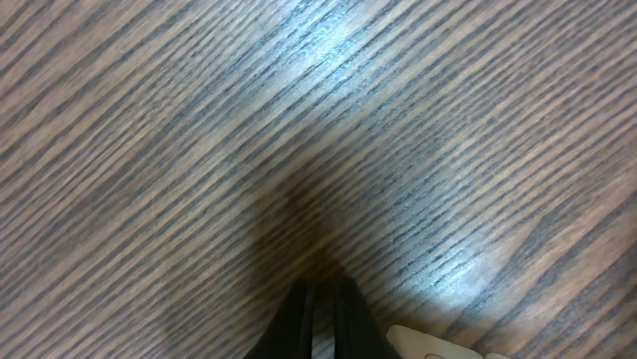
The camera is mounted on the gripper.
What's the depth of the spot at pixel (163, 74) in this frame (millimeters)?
around 91 mm
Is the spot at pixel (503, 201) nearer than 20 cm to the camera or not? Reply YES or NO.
YES
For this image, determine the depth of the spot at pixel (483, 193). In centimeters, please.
around 9.2 cm
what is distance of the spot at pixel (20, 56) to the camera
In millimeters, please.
around 92 mm
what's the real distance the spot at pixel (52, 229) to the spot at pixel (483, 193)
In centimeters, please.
around 13.0 cm
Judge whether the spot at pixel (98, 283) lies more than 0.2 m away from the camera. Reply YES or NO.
NO
